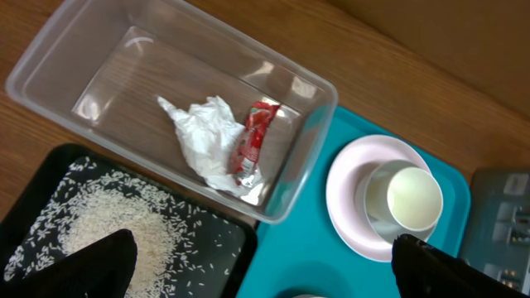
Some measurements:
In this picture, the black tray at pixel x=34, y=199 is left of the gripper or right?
Should be left.
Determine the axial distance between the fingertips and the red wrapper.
Still 24.5 centimeters.
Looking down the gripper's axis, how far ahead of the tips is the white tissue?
25.1 centimeters in the pointing direction.
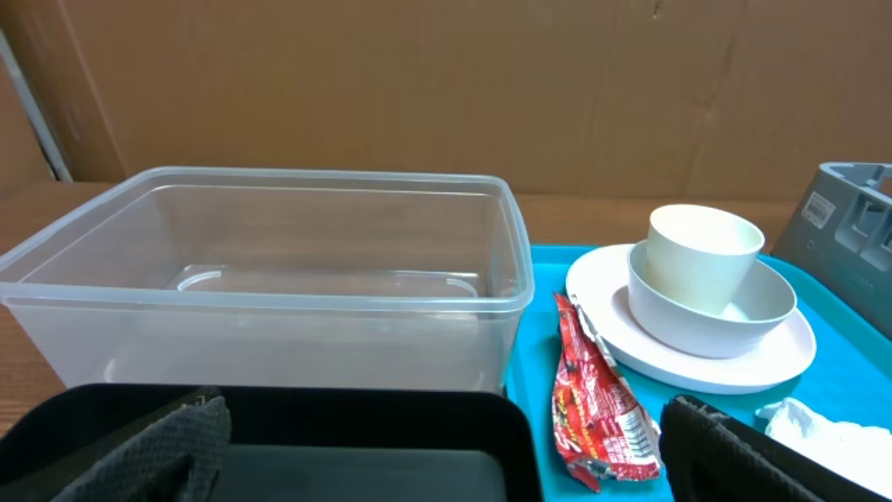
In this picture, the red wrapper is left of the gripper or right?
Should be right.
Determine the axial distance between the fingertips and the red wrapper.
Still 13.2 centimeters.
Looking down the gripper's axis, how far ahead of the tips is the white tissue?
10.1 centimeters in the pointing direction.
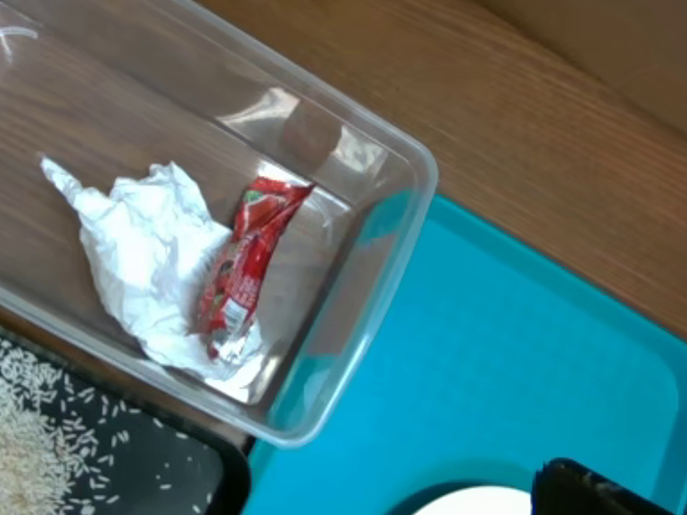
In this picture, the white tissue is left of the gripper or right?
Should be left.
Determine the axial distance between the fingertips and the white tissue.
Still 25.0 centimeters.
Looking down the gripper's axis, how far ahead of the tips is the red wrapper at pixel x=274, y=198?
30.4 centimeters in the pointing direction.
